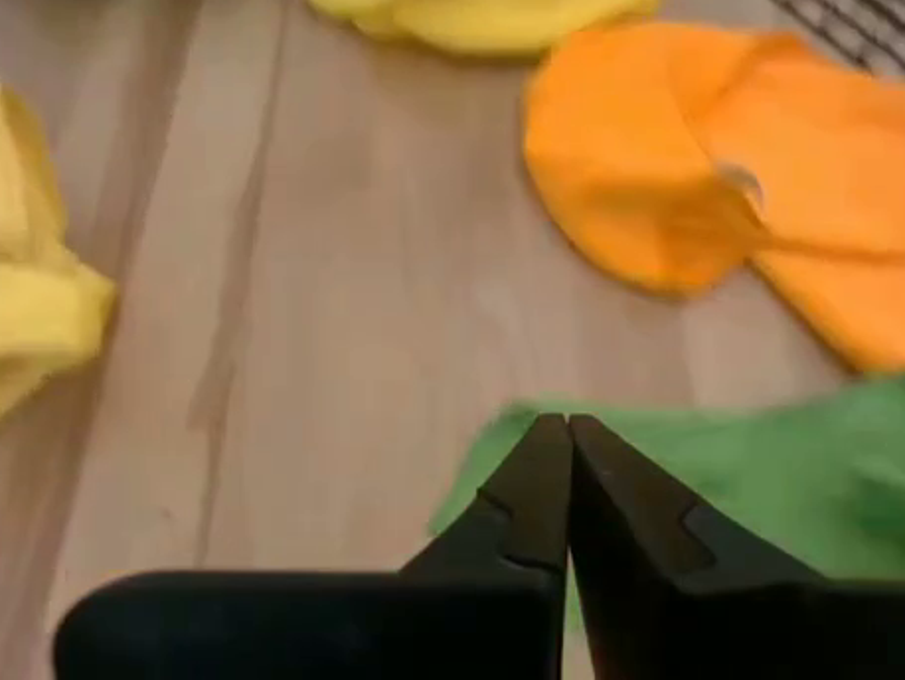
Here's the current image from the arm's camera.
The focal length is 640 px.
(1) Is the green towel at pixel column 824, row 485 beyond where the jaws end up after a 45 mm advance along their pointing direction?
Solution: yes
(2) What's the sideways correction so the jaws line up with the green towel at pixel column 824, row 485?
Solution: right by 10 cm
